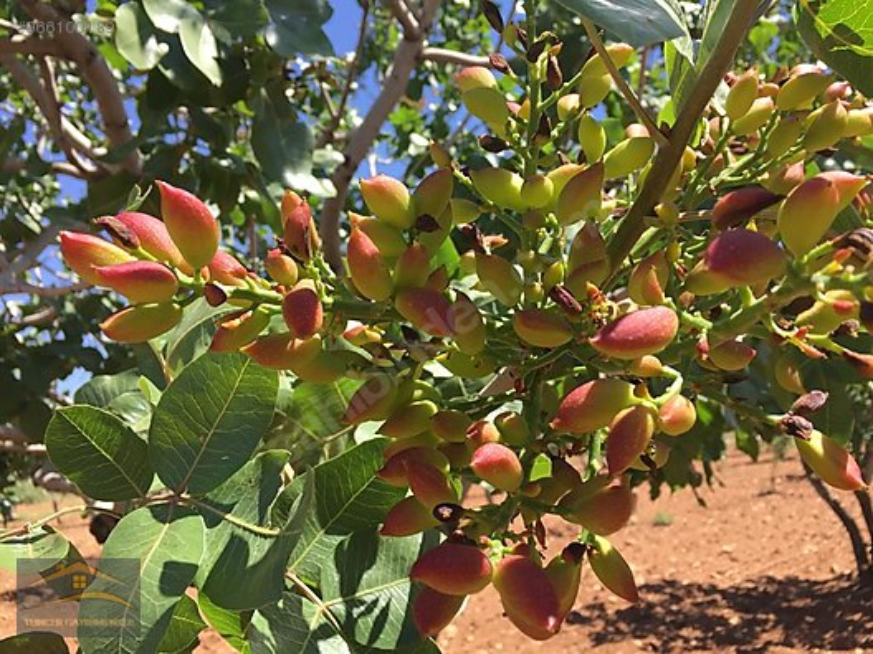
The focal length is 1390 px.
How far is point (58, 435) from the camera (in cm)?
38.9
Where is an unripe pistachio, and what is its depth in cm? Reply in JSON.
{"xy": [637, 334], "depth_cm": 32.9}
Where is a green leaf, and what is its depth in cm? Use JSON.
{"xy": [243, 547], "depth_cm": 38.0}
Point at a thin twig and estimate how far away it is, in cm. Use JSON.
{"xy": [624, 85], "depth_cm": 37.6}
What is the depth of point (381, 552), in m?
0.406
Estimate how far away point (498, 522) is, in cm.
35.6
